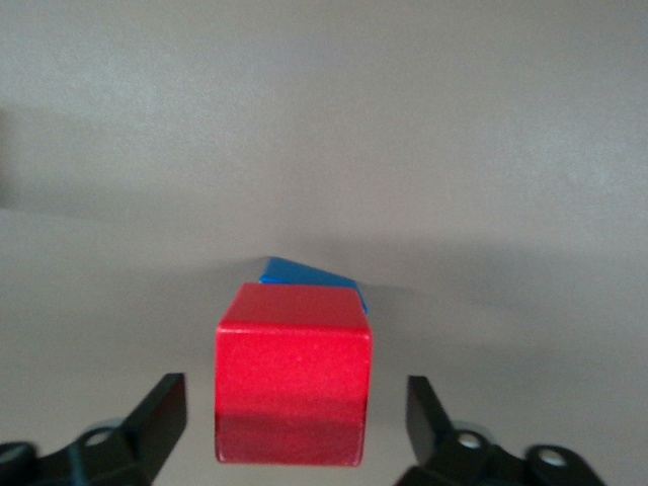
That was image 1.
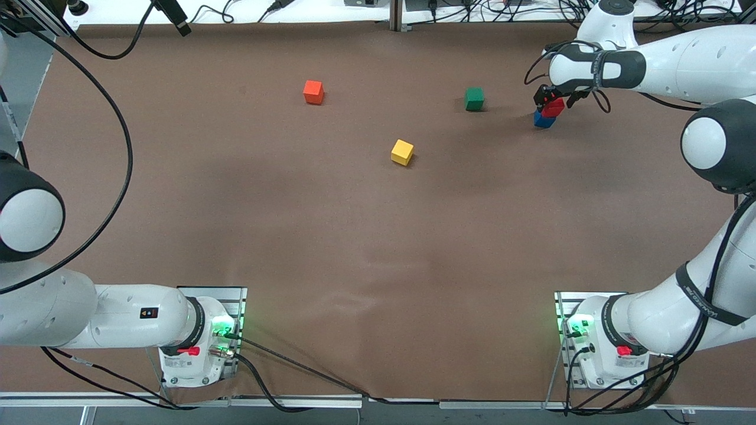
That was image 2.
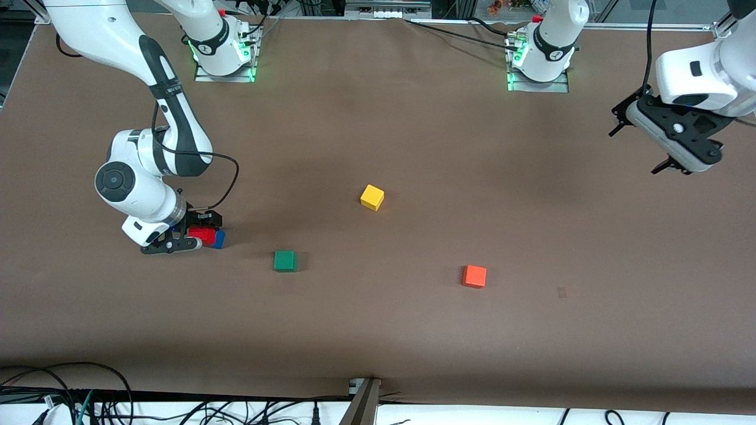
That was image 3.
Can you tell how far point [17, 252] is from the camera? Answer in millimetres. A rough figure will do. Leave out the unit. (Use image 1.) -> 211
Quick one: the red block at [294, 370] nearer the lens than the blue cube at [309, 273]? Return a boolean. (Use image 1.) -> true
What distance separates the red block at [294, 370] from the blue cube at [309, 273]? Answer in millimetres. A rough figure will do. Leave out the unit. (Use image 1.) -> 90
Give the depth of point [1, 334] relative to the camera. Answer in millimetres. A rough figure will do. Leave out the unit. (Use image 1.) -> 217
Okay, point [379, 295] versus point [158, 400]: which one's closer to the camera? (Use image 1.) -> point [158, 400]
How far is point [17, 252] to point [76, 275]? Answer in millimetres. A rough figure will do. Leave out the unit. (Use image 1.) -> 33
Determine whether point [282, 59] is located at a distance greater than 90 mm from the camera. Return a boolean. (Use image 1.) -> true
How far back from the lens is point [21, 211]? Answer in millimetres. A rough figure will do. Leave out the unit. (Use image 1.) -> 207
